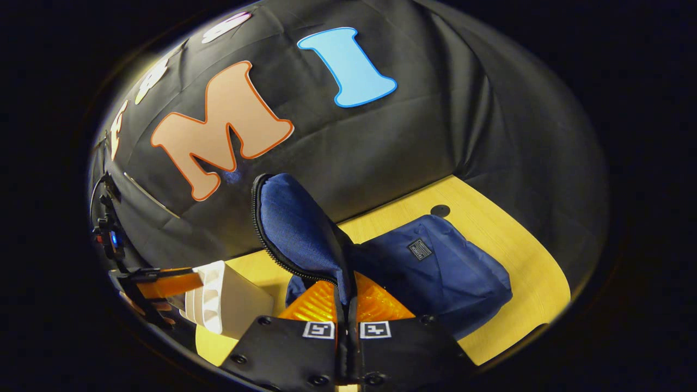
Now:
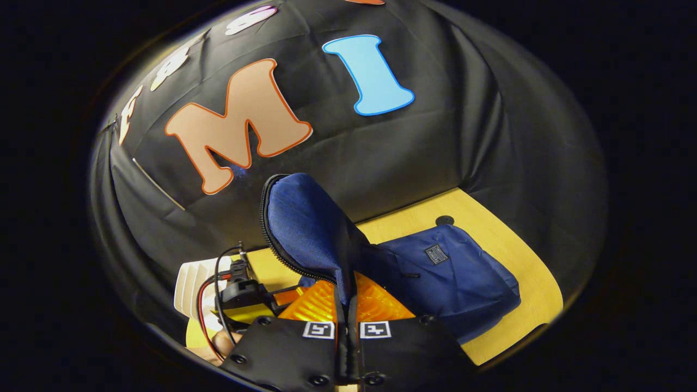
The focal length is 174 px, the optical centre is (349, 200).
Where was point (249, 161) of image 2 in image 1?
[234, 164]
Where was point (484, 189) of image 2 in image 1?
[480, 175]
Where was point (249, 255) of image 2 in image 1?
[247, 257]
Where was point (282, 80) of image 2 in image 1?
[259, 81]
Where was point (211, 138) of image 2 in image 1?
[195, 145]
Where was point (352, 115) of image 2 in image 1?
[333, 108]
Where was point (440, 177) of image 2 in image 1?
[432, 165]
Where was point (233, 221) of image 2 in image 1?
[227, 226]
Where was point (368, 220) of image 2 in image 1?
[362, 214]
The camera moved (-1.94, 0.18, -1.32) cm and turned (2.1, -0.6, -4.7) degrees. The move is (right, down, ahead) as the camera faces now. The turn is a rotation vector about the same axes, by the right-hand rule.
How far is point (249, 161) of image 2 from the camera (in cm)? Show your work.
Same point in image 1: (234, 164)
Lens distortion: too large to triangulate
Estimated depth ≈ 37.1 cm
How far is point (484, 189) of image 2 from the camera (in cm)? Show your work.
Same point in image 1: (480, 175)
Lens distortion: too large to triangulate
Estimated depth ≈ 44.9 cm
